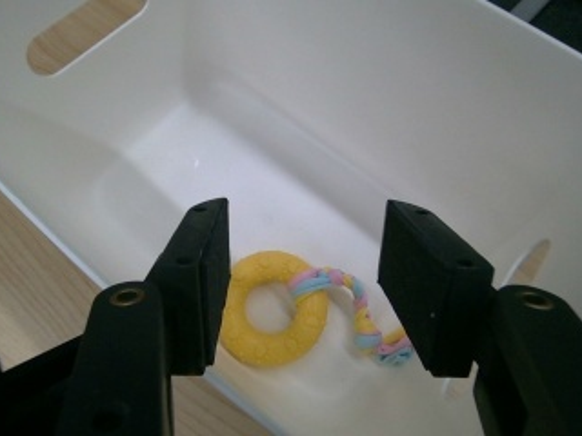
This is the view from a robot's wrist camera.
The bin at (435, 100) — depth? 21.9 cm
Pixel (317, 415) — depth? 23.8 cm
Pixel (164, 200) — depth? 28.2 cm
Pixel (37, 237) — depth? 26.7 cm
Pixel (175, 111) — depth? 30.5 cm
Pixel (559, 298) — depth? 7.1 cm
